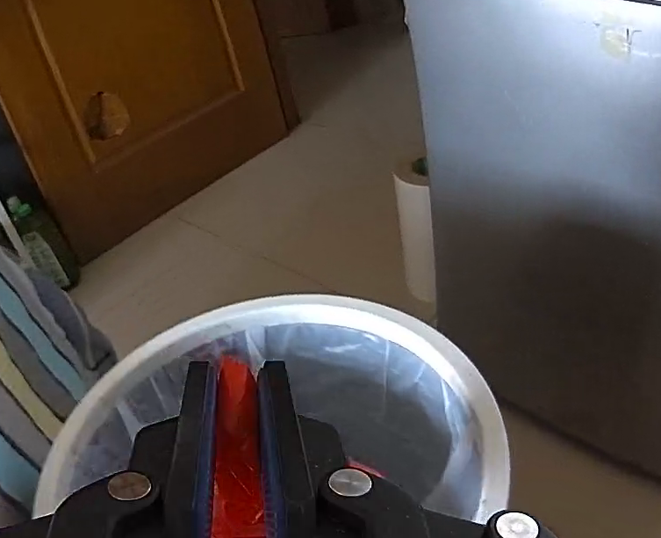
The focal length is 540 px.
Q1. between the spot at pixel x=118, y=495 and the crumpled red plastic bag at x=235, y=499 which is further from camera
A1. the crumpled red plastic bag at x=235, y=499

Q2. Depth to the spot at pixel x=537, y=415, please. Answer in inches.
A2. 28.2 in

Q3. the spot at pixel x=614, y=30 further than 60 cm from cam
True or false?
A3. false

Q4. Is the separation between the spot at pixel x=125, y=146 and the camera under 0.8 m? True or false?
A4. false

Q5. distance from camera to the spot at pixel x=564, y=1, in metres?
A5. 0.388 m

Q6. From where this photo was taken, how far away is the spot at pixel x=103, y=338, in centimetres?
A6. 63.9 cm

